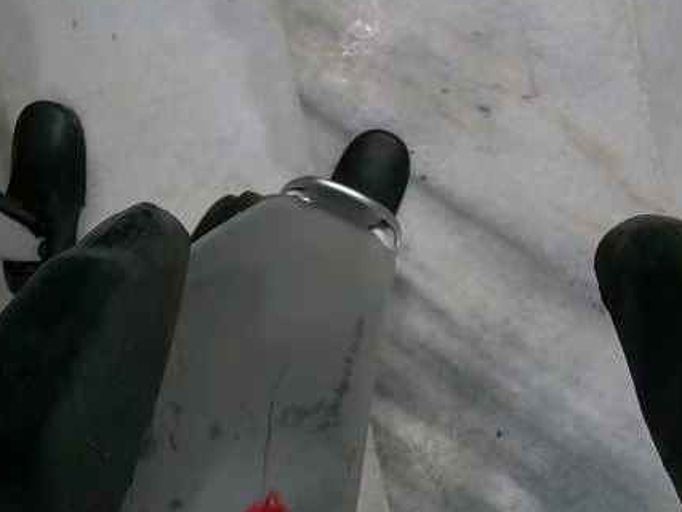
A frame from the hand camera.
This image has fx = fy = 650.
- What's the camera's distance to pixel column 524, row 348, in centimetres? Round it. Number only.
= 63
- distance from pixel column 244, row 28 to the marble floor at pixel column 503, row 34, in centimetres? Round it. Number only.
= 24
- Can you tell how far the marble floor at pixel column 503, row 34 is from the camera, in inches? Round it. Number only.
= 23
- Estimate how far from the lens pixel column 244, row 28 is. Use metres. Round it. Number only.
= 0.59
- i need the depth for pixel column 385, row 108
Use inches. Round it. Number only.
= 24
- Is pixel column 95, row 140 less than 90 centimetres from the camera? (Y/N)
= Y.
